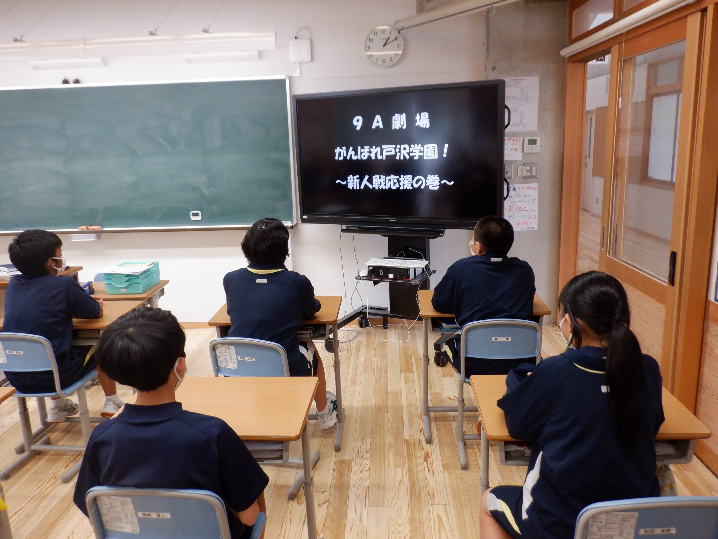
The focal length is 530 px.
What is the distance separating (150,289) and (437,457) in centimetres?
211

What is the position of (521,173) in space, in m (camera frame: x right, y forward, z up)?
(1.32, 4.31, 0.78)

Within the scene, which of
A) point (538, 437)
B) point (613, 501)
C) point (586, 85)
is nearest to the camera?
point (613, 501)

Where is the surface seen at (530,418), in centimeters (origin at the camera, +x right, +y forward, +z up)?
(46, 143, -40)

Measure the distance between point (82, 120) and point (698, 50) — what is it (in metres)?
4.31

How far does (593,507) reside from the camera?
3.90ft

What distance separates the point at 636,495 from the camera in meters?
1.31

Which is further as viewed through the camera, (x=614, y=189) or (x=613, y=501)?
(x=614, y=189)

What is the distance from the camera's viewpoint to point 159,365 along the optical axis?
1.30 meters

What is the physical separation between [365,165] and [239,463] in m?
3.09

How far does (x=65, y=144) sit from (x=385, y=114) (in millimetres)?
2693

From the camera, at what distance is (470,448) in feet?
9.21

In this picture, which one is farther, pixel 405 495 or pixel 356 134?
pixel 356 134

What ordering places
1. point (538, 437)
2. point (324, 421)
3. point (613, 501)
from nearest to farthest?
1. point (613, 501)
2. point (538, 437)
3. point (324, 421)

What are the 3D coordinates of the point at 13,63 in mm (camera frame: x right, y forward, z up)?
(-2841, 4359, 1693)

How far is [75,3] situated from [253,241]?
3.24m

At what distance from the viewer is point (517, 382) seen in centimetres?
167

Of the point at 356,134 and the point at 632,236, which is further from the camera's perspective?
the point at 356,134

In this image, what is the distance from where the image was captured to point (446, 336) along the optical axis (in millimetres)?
3010

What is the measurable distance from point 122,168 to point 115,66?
0.83 metres

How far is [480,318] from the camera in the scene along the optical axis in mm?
2572

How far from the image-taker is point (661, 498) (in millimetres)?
1160

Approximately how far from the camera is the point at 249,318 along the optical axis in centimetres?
245
